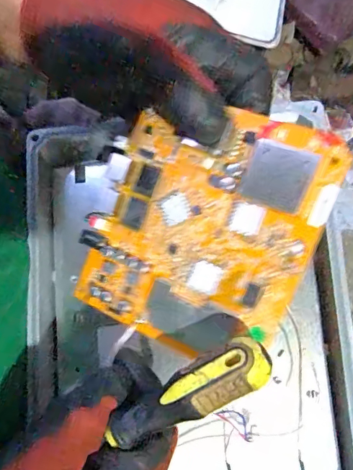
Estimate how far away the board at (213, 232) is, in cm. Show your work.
Edge pixels: (261, 114), (153, 340)
Actual size ≈ 13.7 cm
Size in pixels = √((261 - 153)² + (340 - 114)²) = 250 px
Focal length ≈ 430 px
Distance from the camera = focal length · actual size / size in pixels = 430 · 13.7 / 250 = 23.6 cm
